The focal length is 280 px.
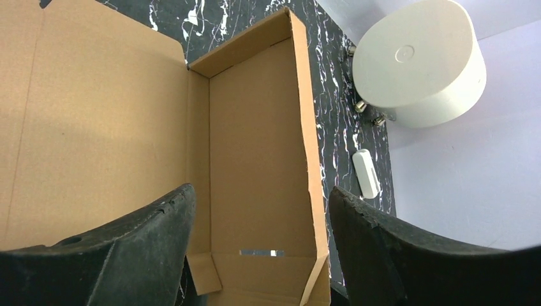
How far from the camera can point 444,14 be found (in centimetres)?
53.9

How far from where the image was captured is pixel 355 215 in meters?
0.104

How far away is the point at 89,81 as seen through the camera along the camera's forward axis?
0.227 metres

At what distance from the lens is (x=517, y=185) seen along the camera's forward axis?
0.626m

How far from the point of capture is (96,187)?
21.6 cm

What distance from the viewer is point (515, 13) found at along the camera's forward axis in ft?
2.133

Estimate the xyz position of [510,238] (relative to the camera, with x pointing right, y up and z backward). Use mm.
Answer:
(554, -187, -617)

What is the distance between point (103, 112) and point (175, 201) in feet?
0.529

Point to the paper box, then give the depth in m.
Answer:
(255, 146), 0.255 m

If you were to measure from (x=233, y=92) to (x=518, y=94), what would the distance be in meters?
0.752

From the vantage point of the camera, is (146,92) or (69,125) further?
(146,92)

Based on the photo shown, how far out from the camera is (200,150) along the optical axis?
29.9 centimetres

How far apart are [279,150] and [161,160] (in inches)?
4.52

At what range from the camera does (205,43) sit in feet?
1.092

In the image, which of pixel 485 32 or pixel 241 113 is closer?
pixel 241 113

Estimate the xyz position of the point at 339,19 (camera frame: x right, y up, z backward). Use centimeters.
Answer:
(18.4, 33.8, -68.0)

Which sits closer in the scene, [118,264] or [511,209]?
[118,264]

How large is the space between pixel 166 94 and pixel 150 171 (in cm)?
8.1
